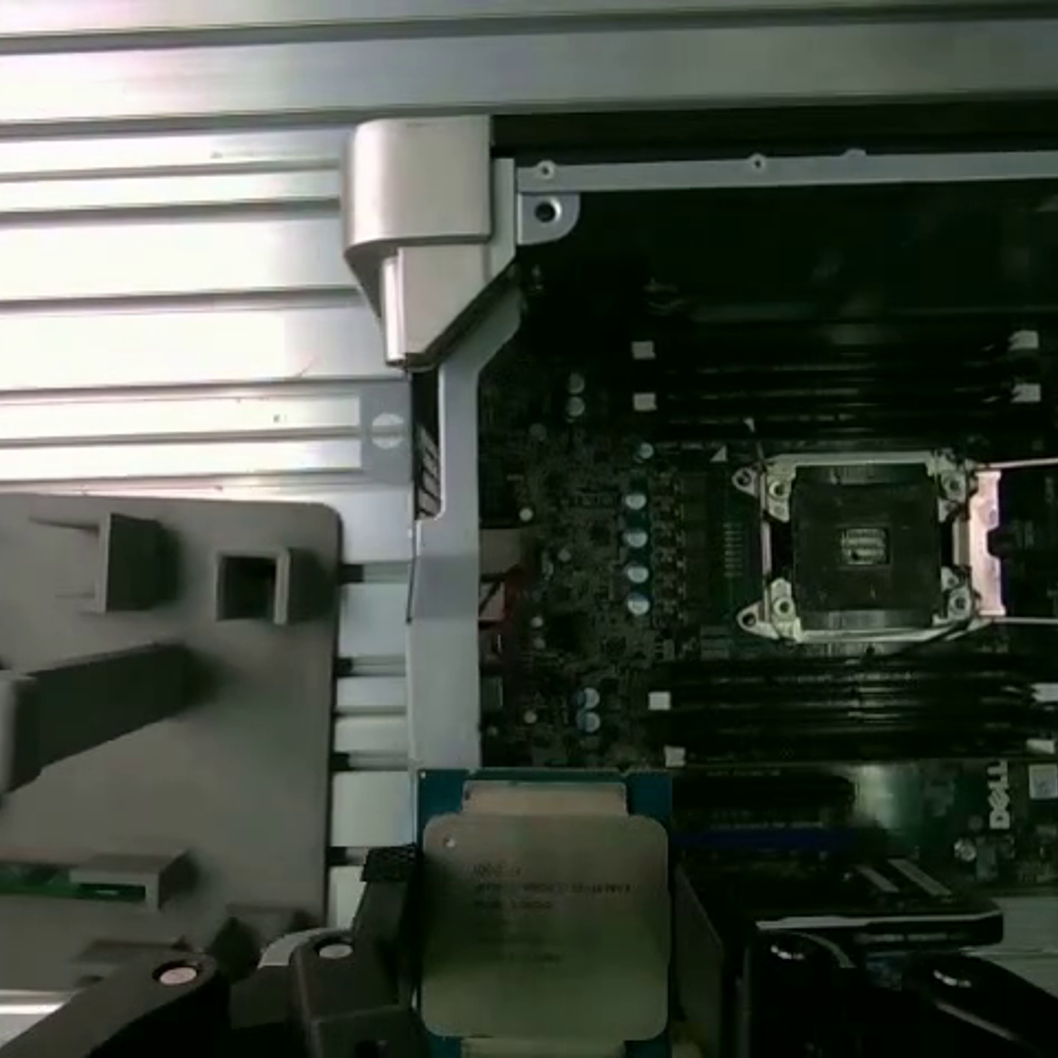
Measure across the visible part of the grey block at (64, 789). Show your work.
Real size ≈ 20.4 cm
Edge pixels: (62, 986), (68, 497)
Apparent size = sqrt((68 - 62)^2 + (986 - 497)^2) = 489 px
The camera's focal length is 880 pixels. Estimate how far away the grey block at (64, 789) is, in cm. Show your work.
Depth = focal length * real size / apparent size = 880 * 20.4 / 489 = 36.7 cm
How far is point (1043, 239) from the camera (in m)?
0.27
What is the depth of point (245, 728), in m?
0.37
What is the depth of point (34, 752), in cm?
24.0
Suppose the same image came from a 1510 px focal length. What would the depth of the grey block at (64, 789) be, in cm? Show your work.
Depth = focal length * real size / apparent size = 1510 * 20.4 / 489 = 63.0 cm
